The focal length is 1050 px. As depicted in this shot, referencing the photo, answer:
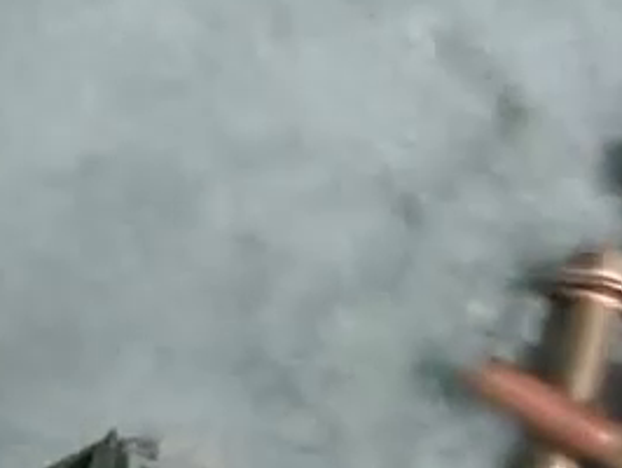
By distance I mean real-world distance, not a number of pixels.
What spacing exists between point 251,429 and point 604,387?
7.0 cm

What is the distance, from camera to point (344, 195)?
0.24 m

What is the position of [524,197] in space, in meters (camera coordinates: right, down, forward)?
(0.045, -0.007, 0.236)

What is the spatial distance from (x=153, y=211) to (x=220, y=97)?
0.109 ft

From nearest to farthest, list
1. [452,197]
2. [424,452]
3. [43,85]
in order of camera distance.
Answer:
1. [424,452]
2. [452,197]
3. [43,85]

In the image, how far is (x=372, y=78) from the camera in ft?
0.83

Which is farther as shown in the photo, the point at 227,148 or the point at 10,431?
the point at 227,148

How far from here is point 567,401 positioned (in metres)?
0.20

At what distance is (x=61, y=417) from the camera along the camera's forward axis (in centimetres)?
22.5

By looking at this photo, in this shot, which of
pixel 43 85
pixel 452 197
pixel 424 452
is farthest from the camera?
pixel 43 85

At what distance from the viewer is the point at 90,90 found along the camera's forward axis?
0.26 m

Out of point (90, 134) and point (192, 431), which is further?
point (90, 134)

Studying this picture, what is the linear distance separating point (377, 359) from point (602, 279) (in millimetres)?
46

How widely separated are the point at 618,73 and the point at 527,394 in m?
0.08

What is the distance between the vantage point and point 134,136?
0.25 m

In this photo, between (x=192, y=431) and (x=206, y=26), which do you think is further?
(x=206, y=26)

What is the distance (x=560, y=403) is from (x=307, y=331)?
5.4 cm

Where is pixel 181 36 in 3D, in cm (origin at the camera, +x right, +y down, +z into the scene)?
(-3.2, -4.9, 26.5)

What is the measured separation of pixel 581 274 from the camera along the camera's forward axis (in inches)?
8.42

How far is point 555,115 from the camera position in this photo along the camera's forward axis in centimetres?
24.3

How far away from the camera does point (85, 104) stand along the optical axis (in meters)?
0.26

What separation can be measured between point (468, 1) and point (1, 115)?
0.381 feet

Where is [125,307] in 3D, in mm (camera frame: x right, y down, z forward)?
(-42, 16, 234)
